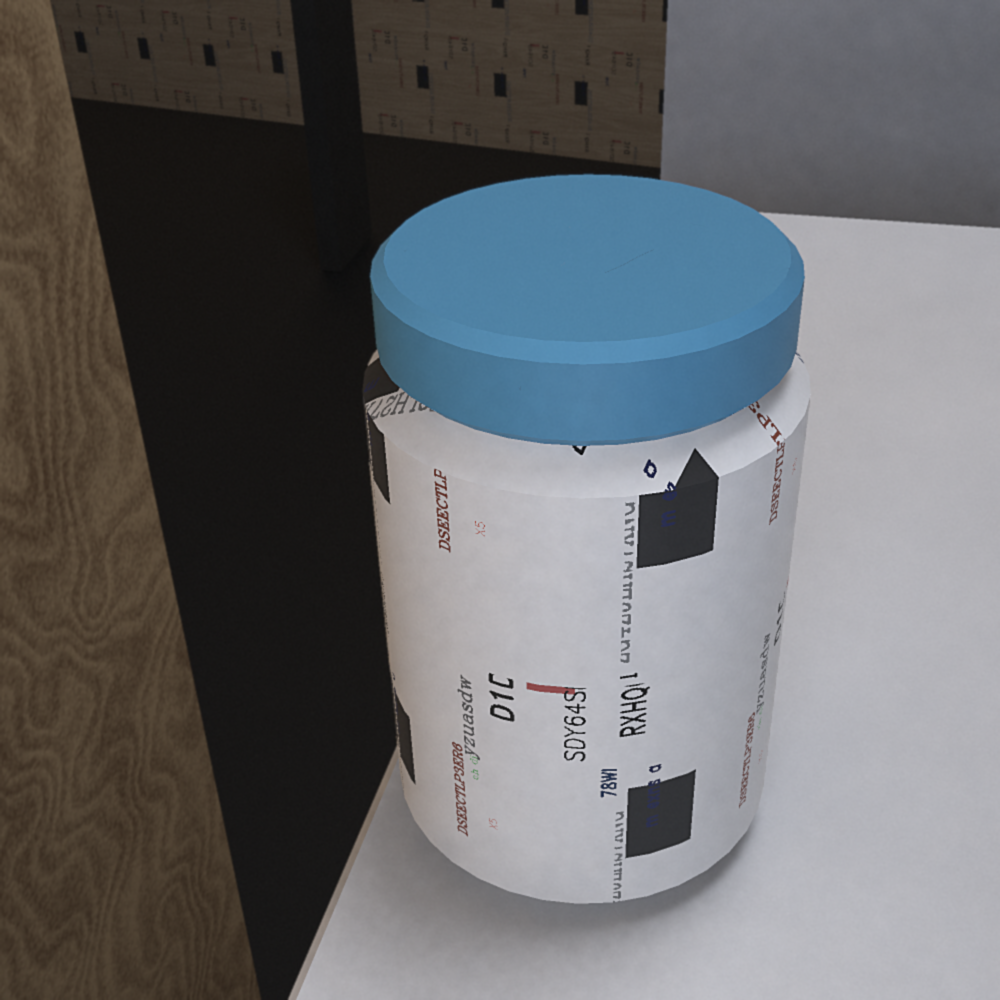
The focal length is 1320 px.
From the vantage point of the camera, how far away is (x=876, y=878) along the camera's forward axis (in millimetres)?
224

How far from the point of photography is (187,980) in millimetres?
726

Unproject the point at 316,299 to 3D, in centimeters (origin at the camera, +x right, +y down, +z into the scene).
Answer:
(-32.0, -35.0, 231.1)

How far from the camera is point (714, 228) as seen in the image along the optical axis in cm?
19.0

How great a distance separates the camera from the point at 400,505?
0.614ft

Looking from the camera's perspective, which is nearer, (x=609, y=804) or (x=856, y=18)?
(x=609, y=804)

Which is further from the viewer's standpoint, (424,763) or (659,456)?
(424,763)

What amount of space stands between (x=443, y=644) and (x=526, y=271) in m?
0.055

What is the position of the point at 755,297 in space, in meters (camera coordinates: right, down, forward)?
(0.033, -0.026, 0.171)

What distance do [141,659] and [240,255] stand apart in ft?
6.387

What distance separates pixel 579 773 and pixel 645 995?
0.039 meters

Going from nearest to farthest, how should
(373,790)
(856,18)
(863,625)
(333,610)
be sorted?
(863,625)
(856,18)
(373,790)
(333,610)

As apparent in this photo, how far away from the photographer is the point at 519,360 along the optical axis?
16.3 cm

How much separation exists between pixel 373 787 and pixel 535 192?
121.2cm

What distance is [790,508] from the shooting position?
0.631 ft

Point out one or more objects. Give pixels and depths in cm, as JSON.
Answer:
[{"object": "jar", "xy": [585, 523], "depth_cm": 17.2}]

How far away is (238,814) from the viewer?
1333 mm

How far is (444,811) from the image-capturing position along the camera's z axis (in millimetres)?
217
